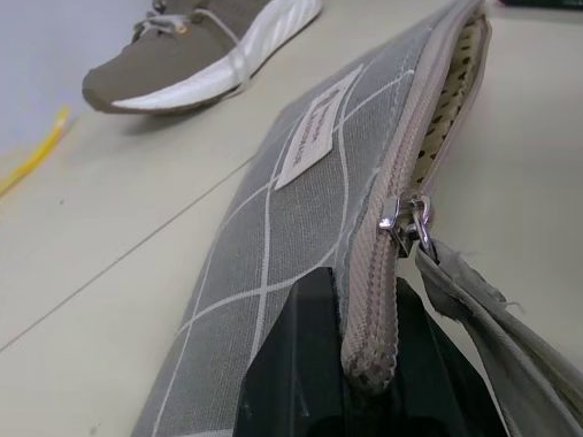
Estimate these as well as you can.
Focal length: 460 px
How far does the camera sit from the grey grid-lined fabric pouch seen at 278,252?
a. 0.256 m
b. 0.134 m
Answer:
b
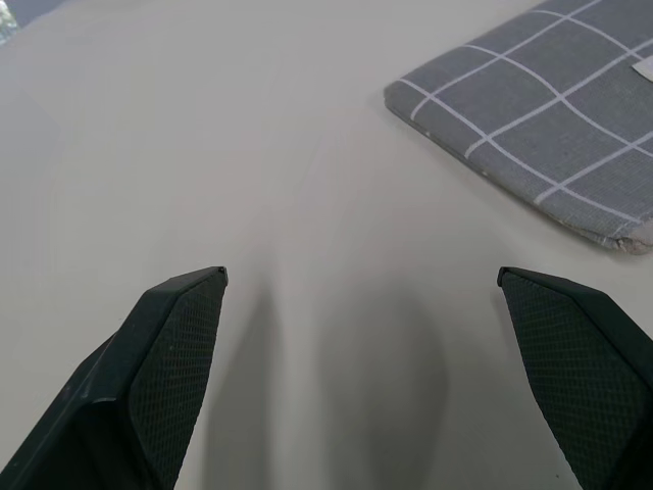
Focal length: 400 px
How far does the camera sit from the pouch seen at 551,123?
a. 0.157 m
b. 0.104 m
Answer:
a
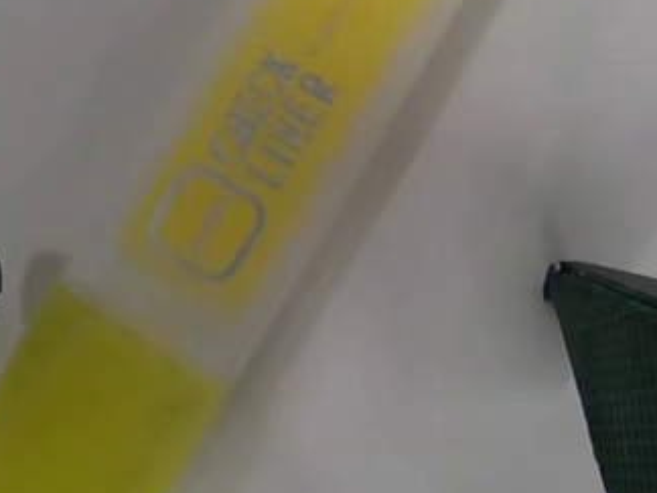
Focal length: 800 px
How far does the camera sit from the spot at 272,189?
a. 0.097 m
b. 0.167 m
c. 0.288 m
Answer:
a
